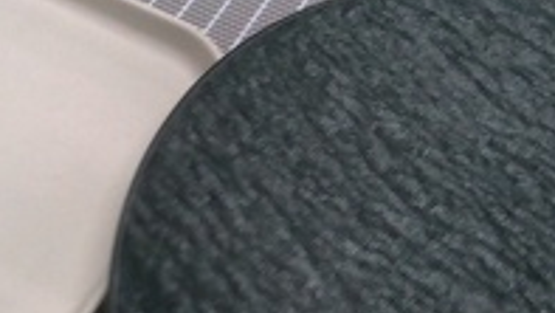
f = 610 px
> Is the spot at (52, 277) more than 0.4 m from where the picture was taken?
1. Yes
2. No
2
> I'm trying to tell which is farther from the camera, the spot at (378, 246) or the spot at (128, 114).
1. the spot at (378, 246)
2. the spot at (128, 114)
2
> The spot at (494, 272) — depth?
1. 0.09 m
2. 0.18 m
2
